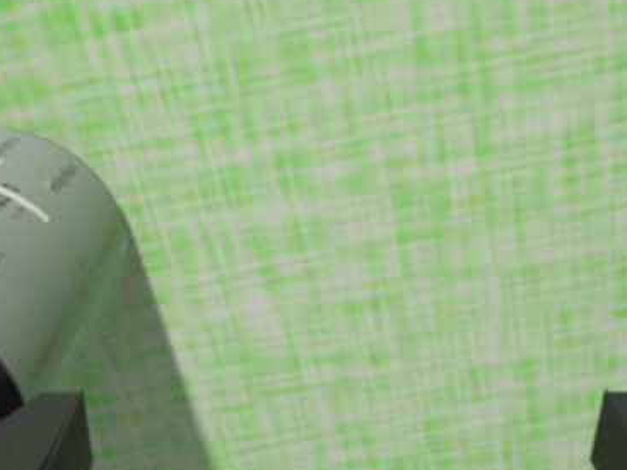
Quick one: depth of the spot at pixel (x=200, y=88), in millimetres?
242
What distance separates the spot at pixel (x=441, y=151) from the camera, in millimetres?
250
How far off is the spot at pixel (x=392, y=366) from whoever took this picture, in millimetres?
279
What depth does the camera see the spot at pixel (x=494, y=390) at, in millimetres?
284
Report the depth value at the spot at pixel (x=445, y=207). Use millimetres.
257
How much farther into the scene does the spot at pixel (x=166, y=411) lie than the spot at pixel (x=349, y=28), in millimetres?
49
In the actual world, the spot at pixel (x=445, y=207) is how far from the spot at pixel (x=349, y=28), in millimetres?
64
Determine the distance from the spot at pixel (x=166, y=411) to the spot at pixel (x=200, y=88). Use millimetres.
119
